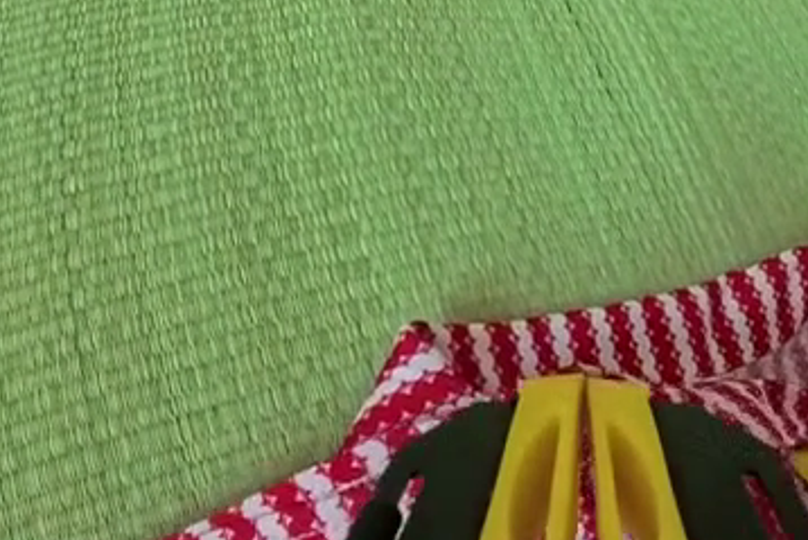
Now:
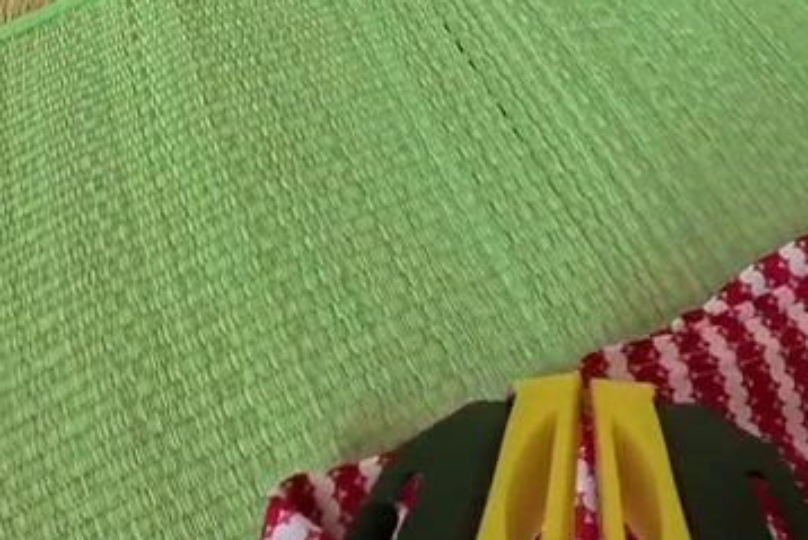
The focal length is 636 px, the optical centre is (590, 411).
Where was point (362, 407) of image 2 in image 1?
[466, 280]
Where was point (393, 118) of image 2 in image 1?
[510, 49]
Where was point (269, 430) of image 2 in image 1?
[380, 280]
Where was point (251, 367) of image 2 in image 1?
[370, 221]
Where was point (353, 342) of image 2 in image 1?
[464, 224]
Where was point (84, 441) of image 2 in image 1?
[185, 250]
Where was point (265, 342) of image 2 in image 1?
[385, 203]
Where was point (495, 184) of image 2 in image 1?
[589, 130]
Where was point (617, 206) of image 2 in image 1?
[680, 177]
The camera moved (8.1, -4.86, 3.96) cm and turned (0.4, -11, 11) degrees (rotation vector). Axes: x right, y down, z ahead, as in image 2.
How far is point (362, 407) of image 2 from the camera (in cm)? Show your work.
In image 1: (466, 280)
Lens distortion: too large to triangulate
Depth by eye ≈ 24.9 cm
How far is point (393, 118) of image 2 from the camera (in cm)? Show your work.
In image 1: (510, 49)
Lens distortion: too large to triangulate
Depth by eye ≈ 30.0 cm
